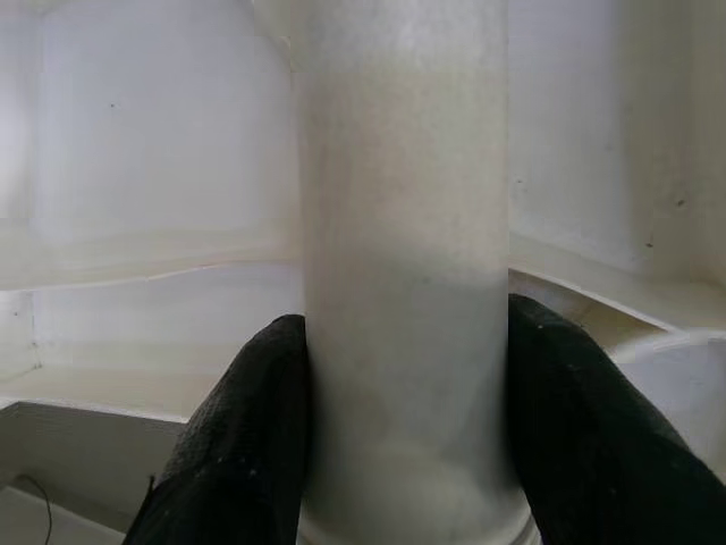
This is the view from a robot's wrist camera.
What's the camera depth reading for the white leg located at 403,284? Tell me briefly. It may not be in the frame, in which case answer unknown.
In camera coordinates, the white leg located at 403,284 has a depth of 72 mm.

